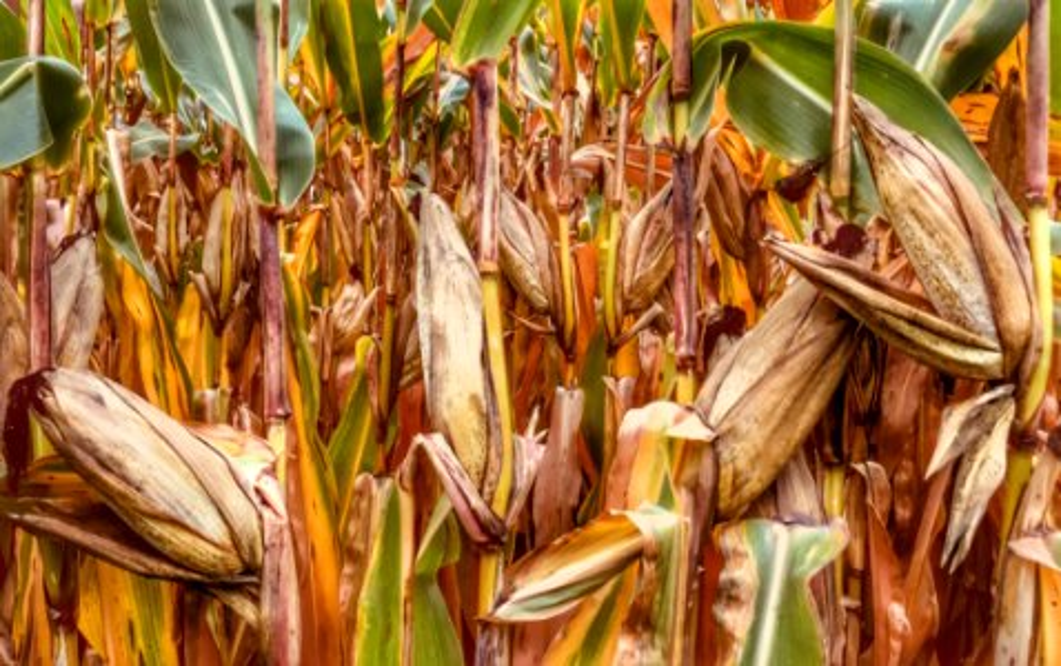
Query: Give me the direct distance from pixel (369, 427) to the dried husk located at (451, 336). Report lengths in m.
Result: about 0.39 metres
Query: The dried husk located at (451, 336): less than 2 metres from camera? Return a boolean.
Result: true
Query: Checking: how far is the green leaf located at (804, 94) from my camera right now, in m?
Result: about 1.29 metres
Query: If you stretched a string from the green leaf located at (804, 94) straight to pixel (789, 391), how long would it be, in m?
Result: about 0.23 metres
